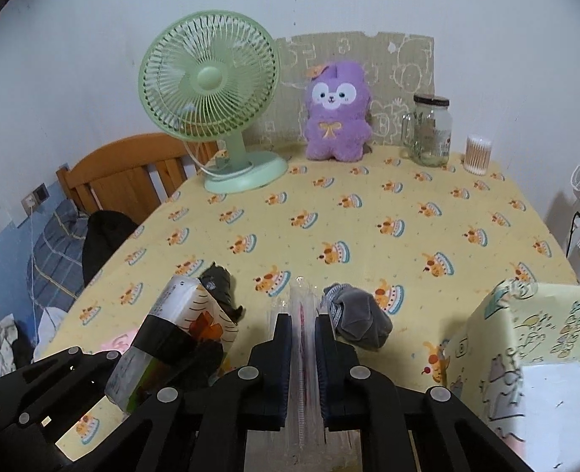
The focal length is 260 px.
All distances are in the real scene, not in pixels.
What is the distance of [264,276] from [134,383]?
0.200 m

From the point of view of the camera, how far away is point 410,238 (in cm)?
28.9

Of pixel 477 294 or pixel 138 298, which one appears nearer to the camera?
pixel 477 294

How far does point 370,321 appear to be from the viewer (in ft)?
0.538

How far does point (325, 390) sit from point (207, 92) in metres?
0.374

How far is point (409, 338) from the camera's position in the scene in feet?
0.622

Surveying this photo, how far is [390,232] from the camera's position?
1.001ft

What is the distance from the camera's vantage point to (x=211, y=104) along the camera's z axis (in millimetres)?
335

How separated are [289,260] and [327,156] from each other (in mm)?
304

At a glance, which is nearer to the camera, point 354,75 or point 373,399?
point 373,399

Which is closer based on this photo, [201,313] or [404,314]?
[201,313]

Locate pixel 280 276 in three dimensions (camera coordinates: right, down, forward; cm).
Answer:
(-1.0, 4.3, 27.4)

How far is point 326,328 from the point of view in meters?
0.103

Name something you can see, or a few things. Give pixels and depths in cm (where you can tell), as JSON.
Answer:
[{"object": "patterned fabric box", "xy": [557, 346]}, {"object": "grey rolled sock", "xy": [357, 315], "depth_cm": 16.5}, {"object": "thin transparent plastic packet", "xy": [302, 304]}]

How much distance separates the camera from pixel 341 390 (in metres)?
0.069

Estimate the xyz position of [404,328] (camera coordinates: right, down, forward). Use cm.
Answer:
(9.8, 7.9, 19.8)

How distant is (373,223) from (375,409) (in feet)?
0.946

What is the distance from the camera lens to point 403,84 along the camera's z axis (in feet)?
1.529
